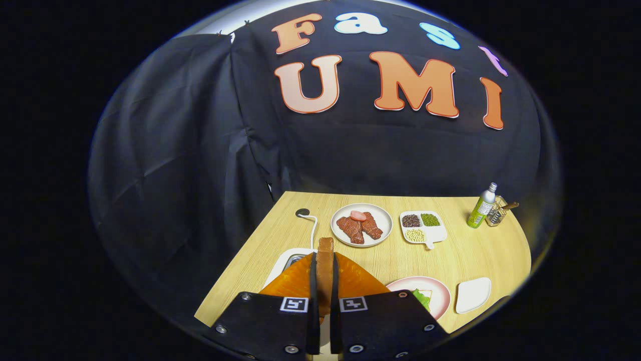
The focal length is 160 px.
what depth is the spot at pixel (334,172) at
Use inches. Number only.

31.8

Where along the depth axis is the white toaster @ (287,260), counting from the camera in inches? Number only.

9.4

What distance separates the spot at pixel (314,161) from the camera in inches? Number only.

32.3

